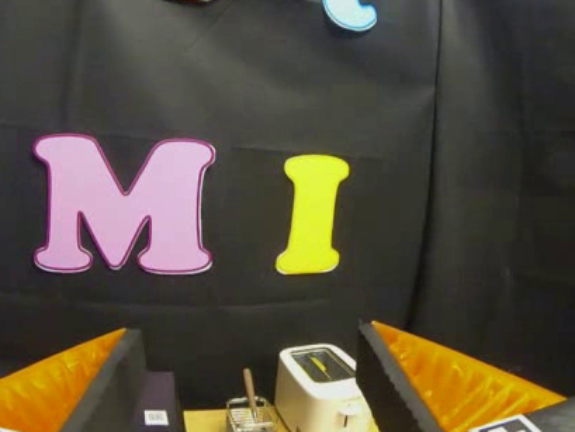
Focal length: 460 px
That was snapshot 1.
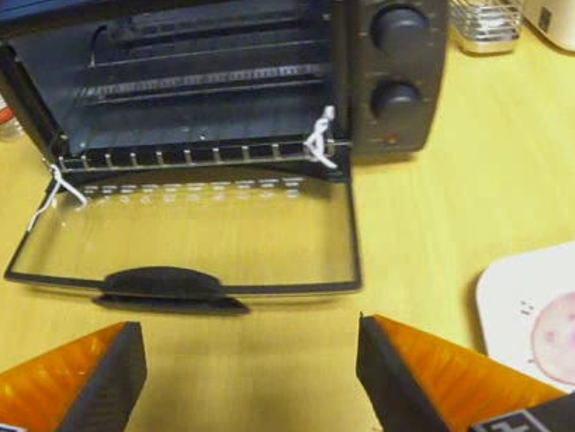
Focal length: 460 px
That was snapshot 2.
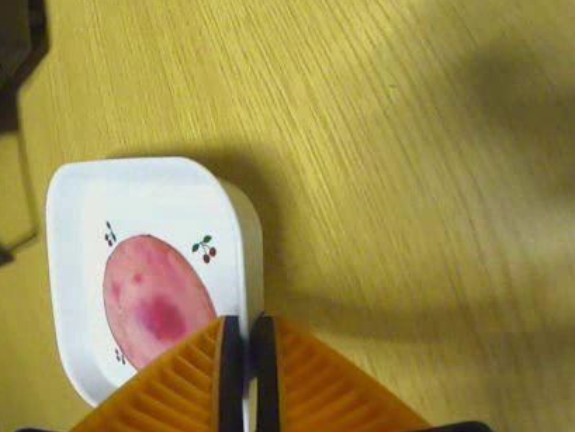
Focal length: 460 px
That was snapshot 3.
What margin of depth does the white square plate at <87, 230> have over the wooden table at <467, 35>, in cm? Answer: 10.4 cm
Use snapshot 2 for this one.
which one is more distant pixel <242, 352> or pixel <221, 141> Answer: Pixel <221, 141>
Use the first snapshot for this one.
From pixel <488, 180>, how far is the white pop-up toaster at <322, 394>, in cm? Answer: 65.8 cm
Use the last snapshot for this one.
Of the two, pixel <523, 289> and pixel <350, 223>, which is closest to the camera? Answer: Pixel <523, 289>
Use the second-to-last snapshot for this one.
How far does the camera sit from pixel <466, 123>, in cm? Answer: 40.1 cm
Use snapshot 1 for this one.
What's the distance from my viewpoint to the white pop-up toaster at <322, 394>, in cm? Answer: 69.1 cm
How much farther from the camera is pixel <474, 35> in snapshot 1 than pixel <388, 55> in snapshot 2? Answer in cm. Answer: 76.3 cm
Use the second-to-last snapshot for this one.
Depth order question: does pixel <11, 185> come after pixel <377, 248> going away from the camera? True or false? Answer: True
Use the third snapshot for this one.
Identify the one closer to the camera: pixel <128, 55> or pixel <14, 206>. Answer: Pixel <128, 55>
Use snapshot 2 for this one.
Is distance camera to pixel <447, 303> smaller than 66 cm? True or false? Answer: True
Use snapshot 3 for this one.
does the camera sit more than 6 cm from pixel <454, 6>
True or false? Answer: True
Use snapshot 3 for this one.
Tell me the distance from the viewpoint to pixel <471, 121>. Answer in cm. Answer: 14.4 cm
